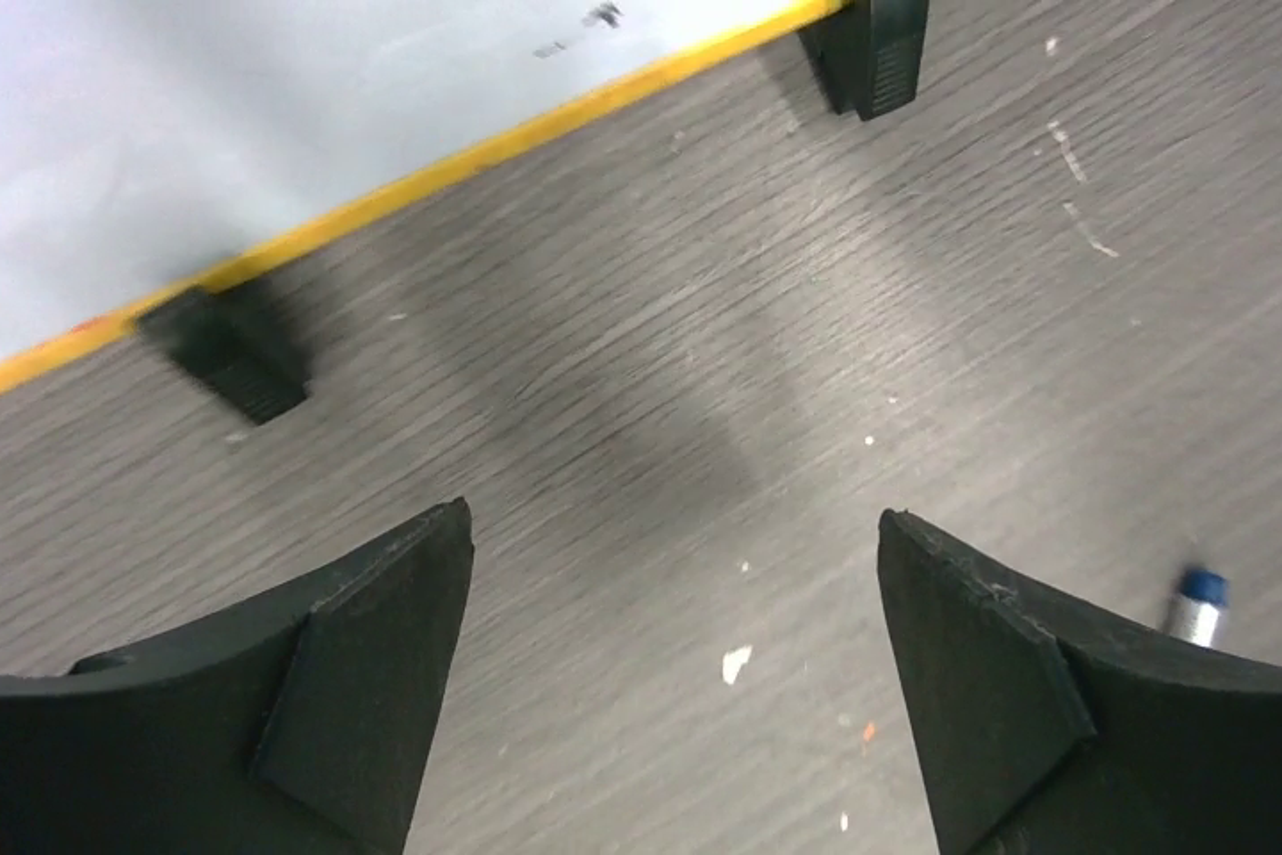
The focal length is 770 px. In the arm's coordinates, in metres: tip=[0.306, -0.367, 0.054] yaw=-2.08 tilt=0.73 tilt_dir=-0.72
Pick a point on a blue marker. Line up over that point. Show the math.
Blue marker: at (1197, 610)
Where the gripper would land: (644, 480)
Offset right in the picture ≈ 0.159 m
Offset up in the picture ≈ -0.043 m
Picture right, in the arm's axes = (cos(yaw), sin(yaw)) = (cos(-2.08), sin(-2.08)) = (-0.487, -0.873)
Picture up, in the arm's axes = (-sin(yaw), cos(yaw)) = (0.873, -0.487)
Move = offset right × picture right + offset up × picture up = 0.159 × (-0.487, -0.873) + (-0.043) × (0.873, -0.487) = (-0.115, -0.118) m
Goal = tip + move = (0.306, -0.367) + (-0.115, -0.118) = (0.191, -0.485) m
Distance to move = √((-0.115)² + (-0.118)²) = 0.165 m
Lined up already (within 0.02 m)? 0.165 ≥ 0.02, so no
